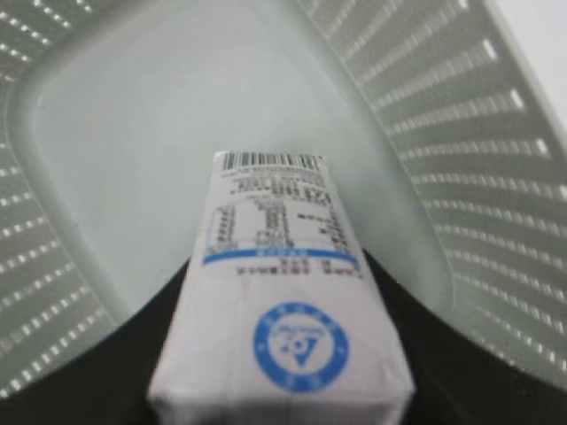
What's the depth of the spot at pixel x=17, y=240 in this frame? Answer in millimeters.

154mm

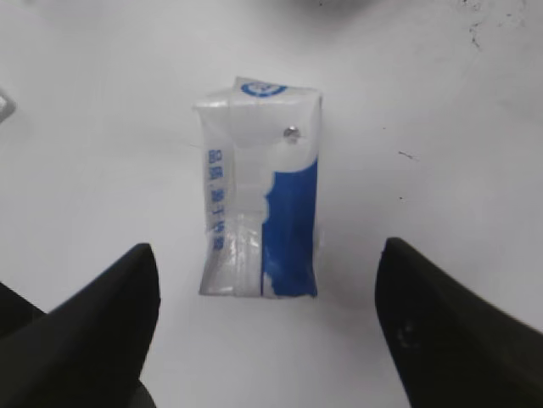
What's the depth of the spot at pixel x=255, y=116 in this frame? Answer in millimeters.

113mm

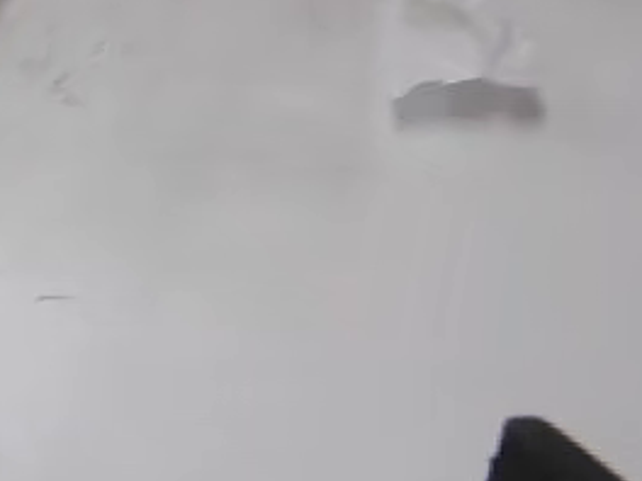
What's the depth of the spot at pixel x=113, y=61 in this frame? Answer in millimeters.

355mm

